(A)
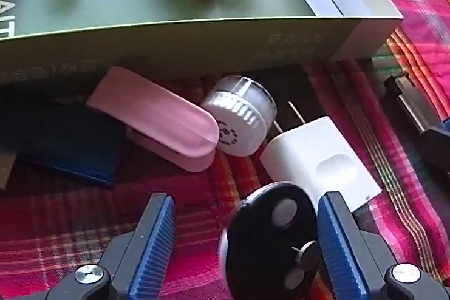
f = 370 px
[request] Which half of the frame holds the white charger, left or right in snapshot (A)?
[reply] Right
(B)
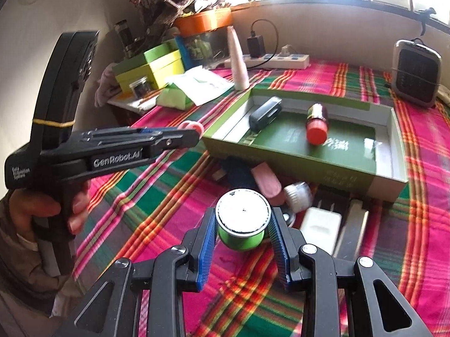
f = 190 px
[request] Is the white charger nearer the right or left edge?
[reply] Right
